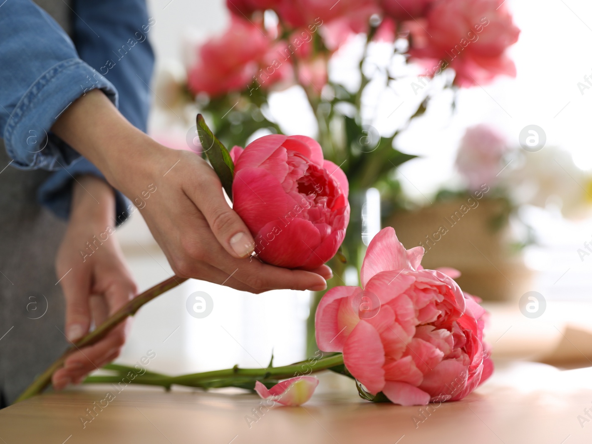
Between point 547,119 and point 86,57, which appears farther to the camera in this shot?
point 547,119

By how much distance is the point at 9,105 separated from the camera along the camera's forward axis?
1.19 ft

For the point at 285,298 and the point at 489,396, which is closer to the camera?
the point at 489,396

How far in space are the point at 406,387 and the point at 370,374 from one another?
0.09 feet

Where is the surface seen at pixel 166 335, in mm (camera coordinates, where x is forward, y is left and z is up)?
(2206, 599, -522)

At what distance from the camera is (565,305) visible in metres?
1.14

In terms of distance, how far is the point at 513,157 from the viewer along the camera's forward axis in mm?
1003

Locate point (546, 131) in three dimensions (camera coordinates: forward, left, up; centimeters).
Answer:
(134, -69, 25)

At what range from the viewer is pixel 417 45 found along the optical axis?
0.57 metres

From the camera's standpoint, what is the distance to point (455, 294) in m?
0.29

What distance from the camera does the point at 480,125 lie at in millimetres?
984

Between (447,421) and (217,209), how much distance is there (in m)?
0.17

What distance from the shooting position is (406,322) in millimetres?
271

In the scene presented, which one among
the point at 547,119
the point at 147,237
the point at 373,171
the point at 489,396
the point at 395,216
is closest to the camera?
the point at 489,396

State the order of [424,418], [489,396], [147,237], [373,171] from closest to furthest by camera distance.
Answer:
[424,418]
[489,396]
[373,171]
[147,237]

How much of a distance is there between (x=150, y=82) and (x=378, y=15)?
346 mm

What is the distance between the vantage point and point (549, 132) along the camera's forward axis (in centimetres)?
134

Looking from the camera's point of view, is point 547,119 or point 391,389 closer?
point 391,389

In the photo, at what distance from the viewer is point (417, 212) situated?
1028 millimetres

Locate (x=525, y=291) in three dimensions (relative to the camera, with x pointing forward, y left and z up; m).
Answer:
(1.10, -0.52, -0.16)

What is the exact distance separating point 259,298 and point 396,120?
1.06 m

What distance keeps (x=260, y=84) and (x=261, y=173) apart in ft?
1.35

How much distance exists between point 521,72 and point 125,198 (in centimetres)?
138
